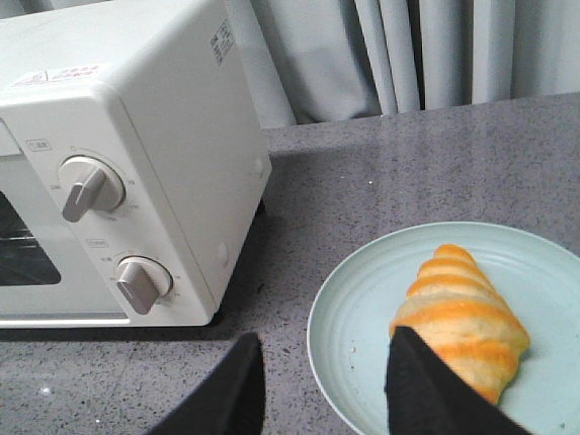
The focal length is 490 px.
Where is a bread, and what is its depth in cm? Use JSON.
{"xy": [456, 309], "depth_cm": 29.7}
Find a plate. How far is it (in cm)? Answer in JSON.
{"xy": [570, 388], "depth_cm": 29.8}
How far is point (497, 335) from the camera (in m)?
0.289
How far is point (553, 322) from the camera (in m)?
0.336
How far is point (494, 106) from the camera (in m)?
0.584
